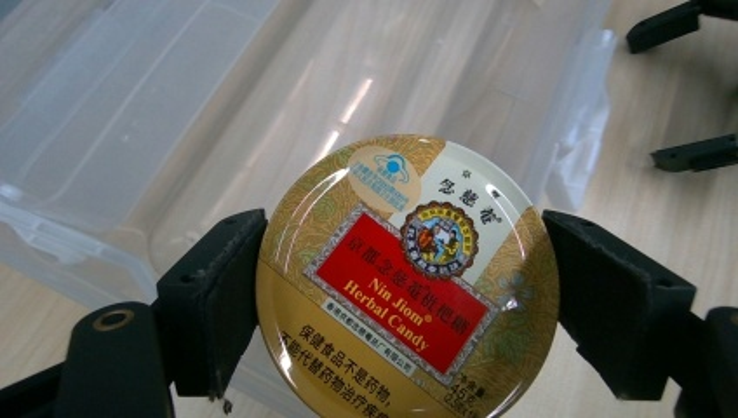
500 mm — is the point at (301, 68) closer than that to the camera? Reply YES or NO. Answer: YES
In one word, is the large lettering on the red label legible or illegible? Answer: Legible
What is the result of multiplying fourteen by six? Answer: Eighty-four
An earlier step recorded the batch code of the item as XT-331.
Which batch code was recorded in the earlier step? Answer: XT-331
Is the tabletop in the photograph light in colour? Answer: Yes, it is light.
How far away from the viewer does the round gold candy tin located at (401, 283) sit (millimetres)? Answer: 82 mm
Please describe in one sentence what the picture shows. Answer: A black gripper holds a round gold tin of Nin Jiom Herbal Candy in front of a clear plastic container on a pale, wood-grained surface.
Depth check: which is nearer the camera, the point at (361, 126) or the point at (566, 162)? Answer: The point at (566, 162)
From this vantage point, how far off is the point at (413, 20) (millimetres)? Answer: 292 mm
